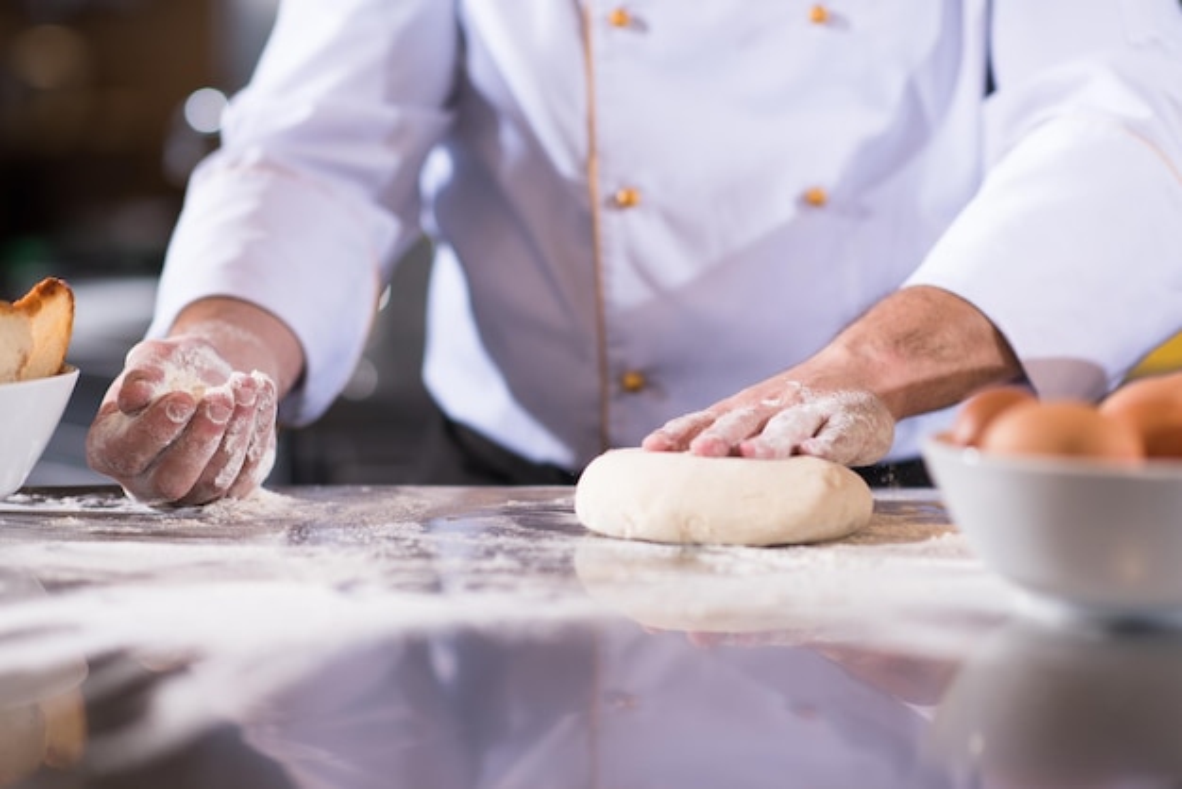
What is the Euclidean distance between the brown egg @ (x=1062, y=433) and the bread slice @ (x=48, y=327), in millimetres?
roughly 530mm
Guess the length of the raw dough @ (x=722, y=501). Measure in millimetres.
Roughly 144mm.
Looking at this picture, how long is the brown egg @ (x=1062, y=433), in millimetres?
Looks like 61mm.
